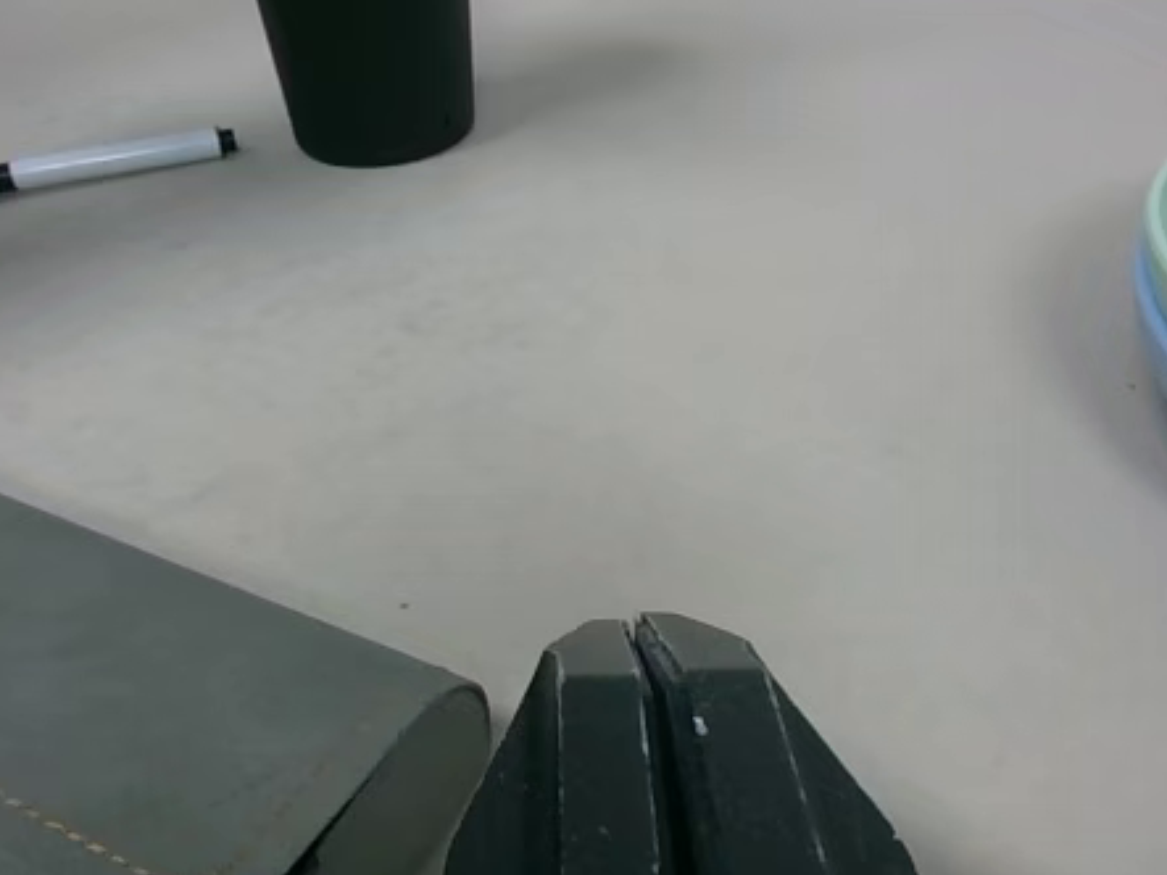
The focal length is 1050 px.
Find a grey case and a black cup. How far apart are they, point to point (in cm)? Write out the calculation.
Grey case: at (51, 728), depth ≈ 11.9 cm
Black cup: at (359, 32), depth ≈ 26.7 cm
Difference in the image plane ≈ 15.4 cm
Depth difference = 26.7 - 11.9 = 14.8 cm
Total distance = sqrt(difference in the image plane^2 + depth difference^2) = sqrt(15.4^2 + 14.8^2) = 21.4 cm
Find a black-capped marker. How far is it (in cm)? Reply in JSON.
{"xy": [51, 169], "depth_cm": 29.7}
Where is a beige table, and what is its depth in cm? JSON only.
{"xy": [788, 362], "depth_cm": 20.7}
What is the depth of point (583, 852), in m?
0.06
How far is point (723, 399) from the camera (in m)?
0.20
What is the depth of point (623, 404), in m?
0.20
